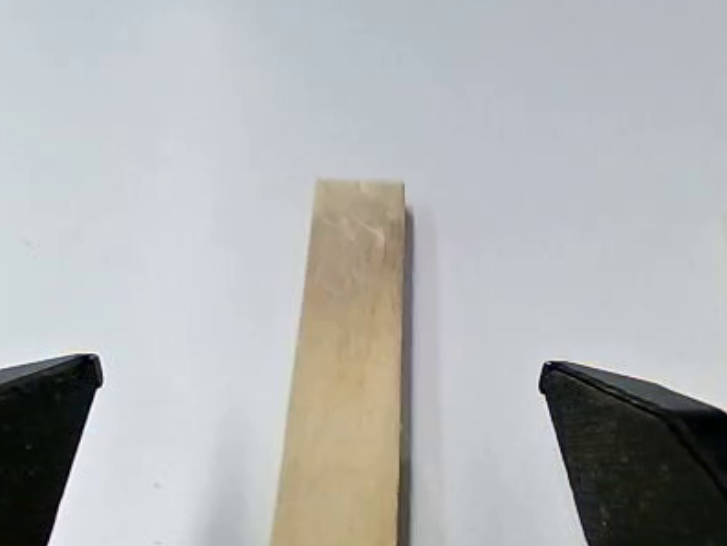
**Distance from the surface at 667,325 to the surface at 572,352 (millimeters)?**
Around 27 mm, point to point.

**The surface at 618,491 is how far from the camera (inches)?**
About 2.9 in from the camera.

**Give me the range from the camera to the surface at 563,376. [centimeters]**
Roughly 9.3 cm.

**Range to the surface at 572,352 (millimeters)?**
Estimated at 154 mm.

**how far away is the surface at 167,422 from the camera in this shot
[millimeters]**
Its depth is about 143 mm.

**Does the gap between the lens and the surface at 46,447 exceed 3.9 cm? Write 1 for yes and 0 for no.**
1

